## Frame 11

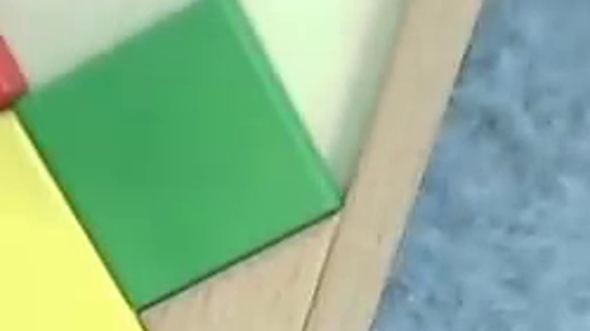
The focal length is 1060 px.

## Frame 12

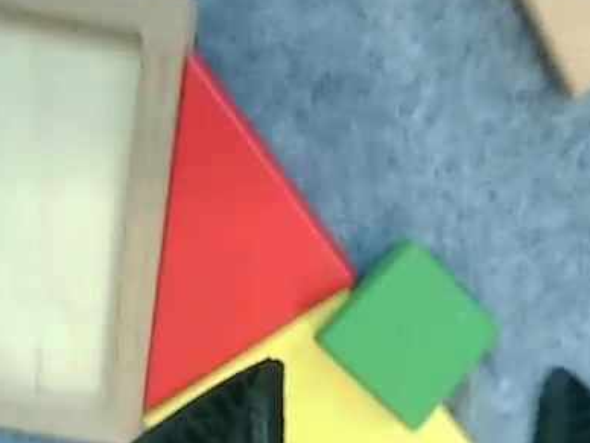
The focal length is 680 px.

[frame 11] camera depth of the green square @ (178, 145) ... 15.3 centimeters
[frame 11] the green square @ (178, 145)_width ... 3.6 centimeters
